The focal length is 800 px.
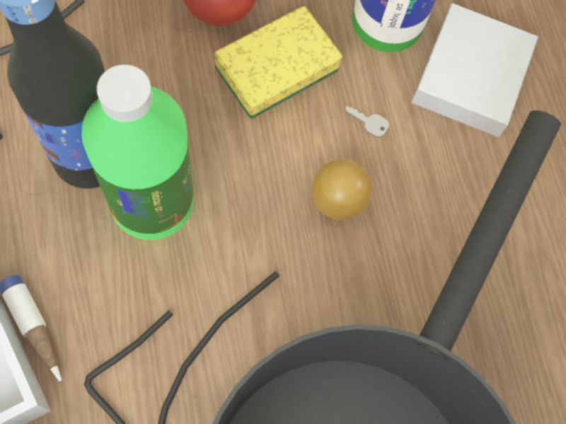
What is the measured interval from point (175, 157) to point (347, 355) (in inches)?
7.62

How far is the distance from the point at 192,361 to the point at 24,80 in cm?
23.5

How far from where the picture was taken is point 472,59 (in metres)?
0.665

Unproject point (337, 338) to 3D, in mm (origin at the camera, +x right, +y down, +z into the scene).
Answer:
(35, 81, 512)

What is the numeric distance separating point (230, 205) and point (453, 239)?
0.594 feet

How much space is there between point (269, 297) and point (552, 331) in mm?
222

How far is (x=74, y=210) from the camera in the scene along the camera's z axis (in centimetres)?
62.4

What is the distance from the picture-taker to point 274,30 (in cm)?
66.1

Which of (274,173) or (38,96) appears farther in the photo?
(274,173)

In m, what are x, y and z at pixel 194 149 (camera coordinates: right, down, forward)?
(-0.072, -0.051, 0.648)

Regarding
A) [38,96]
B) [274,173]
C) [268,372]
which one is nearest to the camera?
[38,96]

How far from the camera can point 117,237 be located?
2.034ft

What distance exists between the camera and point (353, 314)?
2.011ft

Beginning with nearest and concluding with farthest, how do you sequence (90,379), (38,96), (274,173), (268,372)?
(38,96)
(268,372)
(90,379)
(274,173)

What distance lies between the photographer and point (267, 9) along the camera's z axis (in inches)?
27.41

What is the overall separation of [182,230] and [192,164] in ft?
0.186

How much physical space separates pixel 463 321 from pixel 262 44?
0.949ft

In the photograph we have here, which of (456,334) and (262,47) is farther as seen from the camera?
(262,47)

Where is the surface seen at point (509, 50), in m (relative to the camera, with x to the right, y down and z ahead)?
(0.191, -0.136, 0.670)

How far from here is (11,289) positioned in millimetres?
583

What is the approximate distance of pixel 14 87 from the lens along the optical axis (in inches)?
19.62

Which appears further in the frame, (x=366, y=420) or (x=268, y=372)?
(x=366, y=420)

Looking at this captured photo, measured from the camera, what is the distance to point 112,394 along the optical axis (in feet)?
1.906
